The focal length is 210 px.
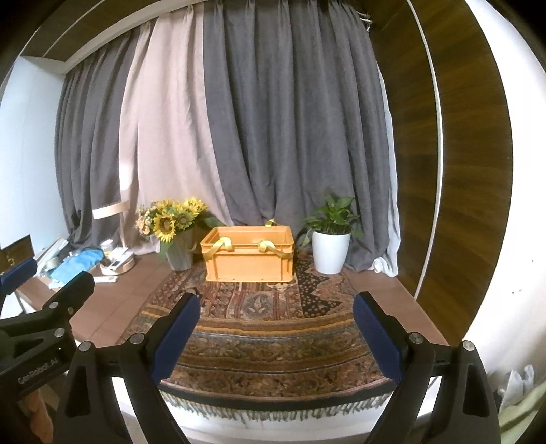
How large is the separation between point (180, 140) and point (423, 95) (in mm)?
886

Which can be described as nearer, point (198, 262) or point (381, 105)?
point (381, 105)

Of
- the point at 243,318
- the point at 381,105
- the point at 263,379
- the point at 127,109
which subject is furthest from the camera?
the point at 127,109

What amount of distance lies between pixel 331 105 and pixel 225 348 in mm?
799

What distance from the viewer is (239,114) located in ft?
2.275

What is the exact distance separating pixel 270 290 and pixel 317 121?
2.011 feet

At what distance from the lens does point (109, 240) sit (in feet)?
2.575

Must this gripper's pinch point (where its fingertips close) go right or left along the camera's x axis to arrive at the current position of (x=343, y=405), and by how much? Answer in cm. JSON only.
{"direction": "right", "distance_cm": 11.7}

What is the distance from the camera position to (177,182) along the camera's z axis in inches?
31.48

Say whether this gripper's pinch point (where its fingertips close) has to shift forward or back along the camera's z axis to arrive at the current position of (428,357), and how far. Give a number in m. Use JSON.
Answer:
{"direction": "back", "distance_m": 0.076}

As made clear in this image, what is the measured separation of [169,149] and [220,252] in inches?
19.63

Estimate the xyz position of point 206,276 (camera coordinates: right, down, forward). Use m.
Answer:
(-0.236, 0.142, 0.681)

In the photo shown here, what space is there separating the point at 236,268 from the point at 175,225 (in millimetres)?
243

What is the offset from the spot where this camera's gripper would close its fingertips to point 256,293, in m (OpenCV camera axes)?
(-0.063, 0.144, 0.494)

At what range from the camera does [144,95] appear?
2.034 ft

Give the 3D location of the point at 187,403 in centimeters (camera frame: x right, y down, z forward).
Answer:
(-16.4, 31.1, 26.7)

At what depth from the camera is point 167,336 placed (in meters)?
0.071

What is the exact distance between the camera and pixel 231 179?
2.590 feet

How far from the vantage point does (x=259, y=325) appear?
1.601 ft

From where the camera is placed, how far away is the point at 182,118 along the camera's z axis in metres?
0.683

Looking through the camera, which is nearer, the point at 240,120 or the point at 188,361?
the point at 188,361

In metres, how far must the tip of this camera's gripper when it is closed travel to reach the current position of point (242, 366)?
0.338

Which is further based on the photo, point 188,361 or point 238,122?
point 238,122

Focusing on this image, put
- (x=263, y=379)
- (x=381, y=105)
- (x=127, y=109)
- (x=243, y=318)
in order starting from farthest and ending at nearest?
(x=127, y=109)
(x=381, y=105)
(x=243, y=318)
(x=263, y=379)

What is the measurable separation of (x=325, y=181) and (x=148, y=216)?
642 mm

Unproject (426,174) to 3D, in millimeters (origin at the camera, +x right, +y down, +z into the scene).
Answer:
(441, -177, 483)

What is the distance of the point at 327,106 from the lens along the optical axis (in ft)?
2.042
